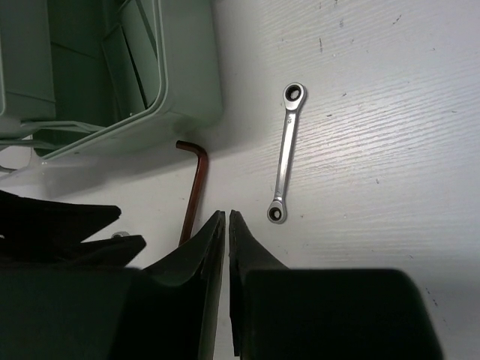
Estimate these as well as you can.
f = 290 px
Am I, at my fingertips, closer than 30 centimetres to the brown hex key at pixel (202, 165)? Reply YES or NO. YES
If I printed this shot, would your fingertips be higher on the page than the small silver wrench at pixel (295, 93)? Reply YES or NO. NO
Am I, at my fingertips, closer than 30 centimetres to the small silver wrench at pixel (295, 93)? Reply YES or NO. YES
